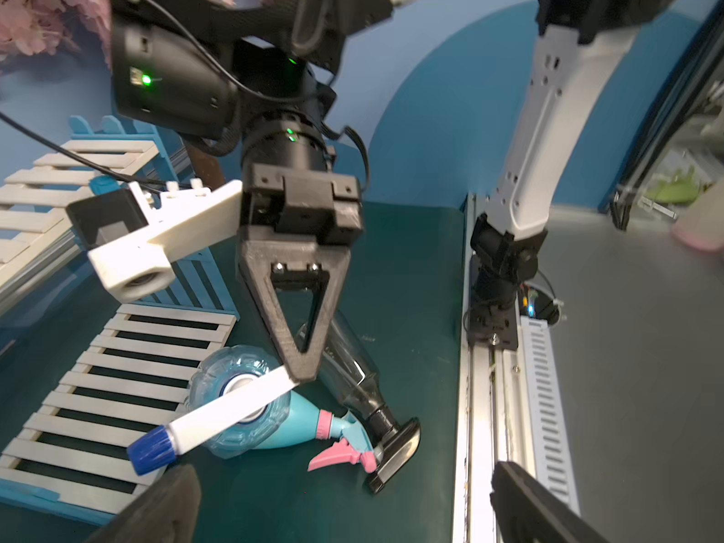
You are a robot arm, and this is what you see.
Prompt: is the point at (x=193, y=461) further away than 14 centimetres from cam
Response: yes

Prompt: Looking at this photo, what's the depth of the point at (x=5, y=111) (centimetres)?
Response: 45.9 centimetres

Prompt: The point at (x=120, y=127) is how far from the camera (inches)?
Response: 12.3 inches

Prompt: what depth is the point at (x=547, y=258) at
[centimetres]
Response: 58.5 centimetres

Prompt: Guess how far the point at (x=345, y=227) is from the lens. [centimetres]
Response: 16.6 centimetres

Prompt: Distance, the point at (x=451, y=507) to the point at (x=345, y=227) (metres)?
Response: 0.319 metres

